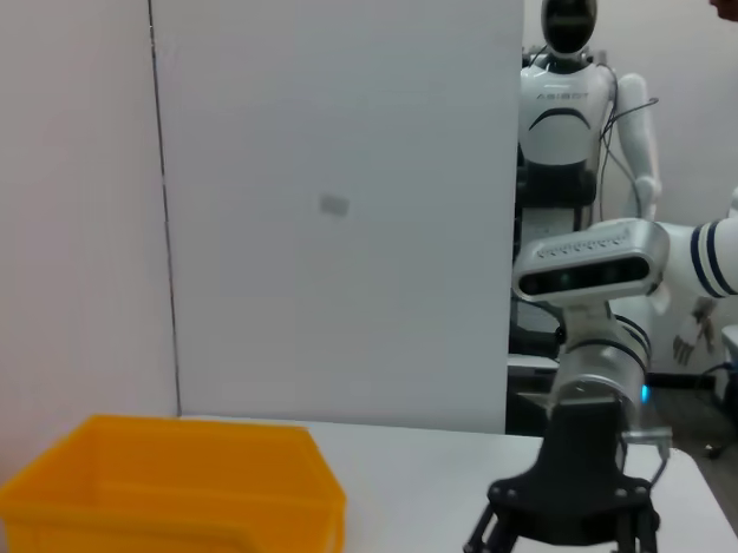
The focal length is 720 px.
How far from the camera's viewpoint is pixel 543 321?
2.563 metres

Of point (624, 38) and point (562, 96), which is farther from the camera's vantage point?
point (624, 38)

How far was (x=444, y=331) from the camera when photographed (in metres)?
0.826

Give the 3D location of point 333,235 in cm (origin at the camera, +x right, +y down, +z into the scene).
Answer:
(-4.0, -4.7, 81.4)

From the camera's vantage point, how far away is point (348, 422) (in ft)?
2.832

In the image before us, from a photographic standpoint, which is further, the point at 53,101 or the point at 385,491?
the point at 385,491

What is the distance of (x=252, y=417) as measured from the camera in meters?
0.876

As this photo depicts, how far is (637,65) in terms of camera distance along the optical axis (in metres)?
2.548

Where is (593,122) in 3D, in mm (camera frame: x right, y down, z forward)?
(683, -472, 2218)

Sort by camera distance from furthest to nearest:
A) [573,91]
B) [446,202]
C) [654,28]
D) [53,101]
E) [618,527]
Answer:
[654,28]
[573,91]
[446,202]
[53,101]
[618,527]

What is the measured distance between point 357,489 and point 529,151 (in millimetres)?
1776

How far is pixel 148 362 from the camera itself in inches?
31.72

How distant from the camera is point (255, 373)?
86.2 cm

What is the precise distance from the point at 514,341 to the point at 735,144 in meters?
1.066

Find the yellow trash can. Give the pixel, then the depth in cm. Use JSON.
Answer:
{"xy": [170, 496], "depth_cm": 59.1}

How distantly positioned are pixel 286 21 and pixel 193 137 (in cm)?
16.2

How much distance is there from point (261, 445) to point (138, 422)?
0.342 feet

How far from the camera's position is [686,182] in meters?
2.648
